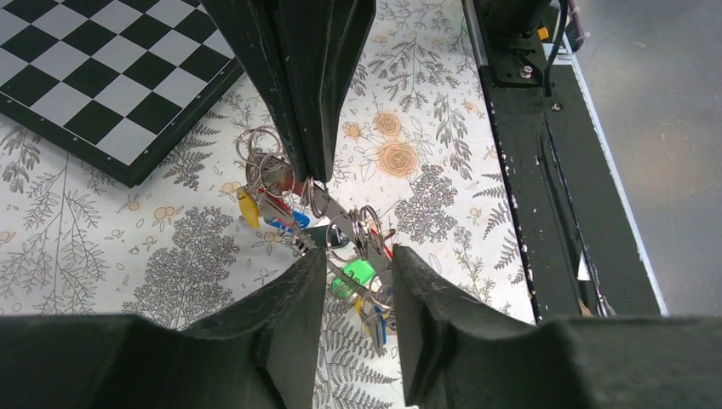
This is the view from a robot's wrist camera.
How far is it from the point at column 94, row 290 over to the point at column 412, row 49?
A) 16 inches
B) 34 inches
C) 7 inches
A) 16 inches
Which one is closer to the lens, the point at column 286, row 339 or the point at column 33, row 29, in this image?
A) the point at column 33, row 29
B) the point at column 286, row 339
B) the point at column 286, row 339
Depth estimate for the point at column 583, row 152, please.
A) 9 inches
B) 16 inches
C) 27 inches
B) 16 inches
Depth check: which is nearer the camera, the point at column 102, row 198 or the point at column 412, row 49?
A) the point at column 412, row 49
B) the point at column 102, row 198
B) the point at column 102, row 198
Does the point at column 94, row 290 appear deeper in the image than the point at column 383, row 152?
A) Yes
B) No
B) No
